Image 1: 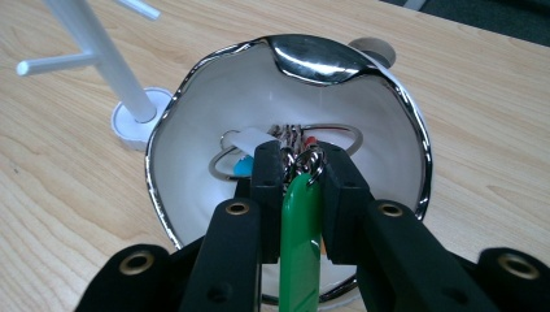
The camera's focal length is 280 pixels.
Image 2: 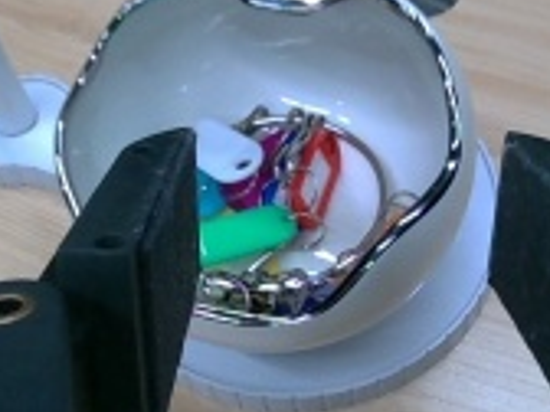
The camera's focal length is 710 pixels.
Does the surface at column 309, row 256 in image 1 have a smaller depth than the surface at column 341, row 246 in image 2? yes
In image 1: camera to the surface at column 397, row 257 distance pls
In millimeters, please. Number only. 56
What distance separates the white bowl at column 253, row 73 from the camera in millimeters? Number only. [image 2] 294
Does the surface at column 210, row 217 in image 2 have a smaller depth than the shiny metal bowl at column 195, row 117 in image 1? no
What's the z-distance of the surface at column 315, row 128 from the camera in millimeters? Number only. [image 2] 288
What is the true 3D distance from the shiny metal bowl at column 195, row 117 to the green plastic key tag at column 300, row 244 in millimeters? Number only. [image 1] 109
